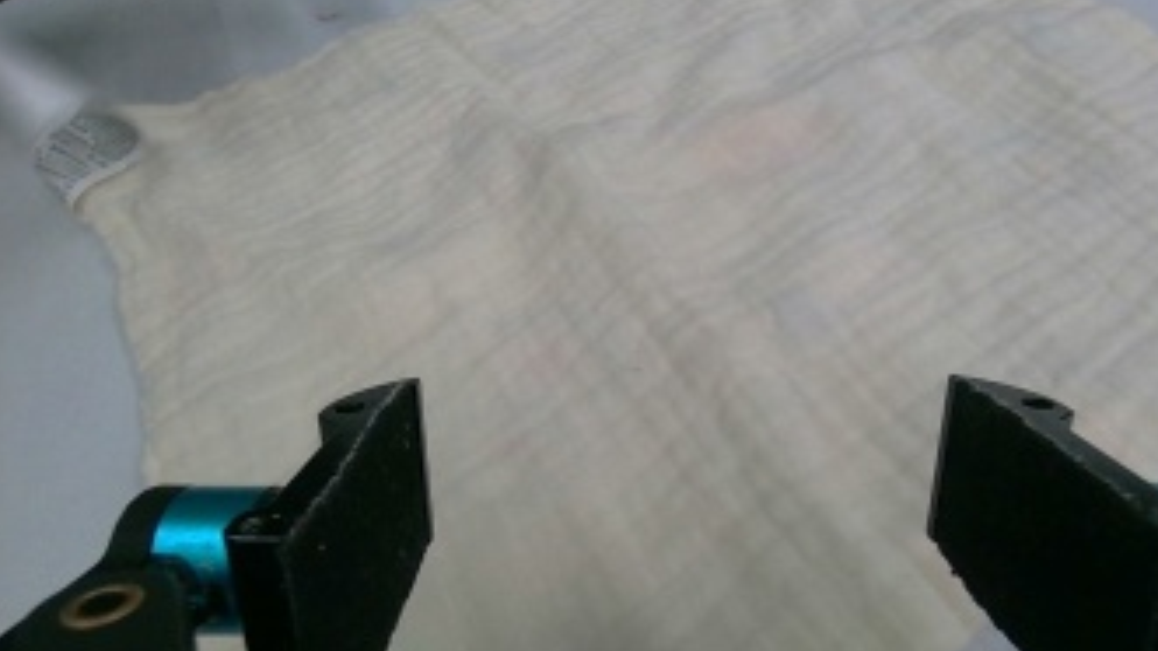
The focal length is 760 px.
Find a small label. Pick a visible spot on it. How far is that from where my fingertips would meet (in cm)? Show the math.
Where the fingertips would meet: pixel (660, 442), depth ≈ 11.2 cm
Small label: pixel (85, 148), depth ≈ 27.8 cm
Ahead = object depth - fingertip depth = 27.8 - 11.2 = 16.6 cm
Right of the fingertips ≈ -19.9 cm
Down from the fingertips ≈ -9.8 cm
Total distance = √(ahead² + right² + down²) = √(16.6² + (-19.9)² + (-9.8)²) = 27.7 cm
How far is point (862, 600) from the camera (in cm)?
13.4
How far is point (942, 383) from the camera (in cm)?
15.8
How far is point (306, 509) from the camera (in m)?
0.071
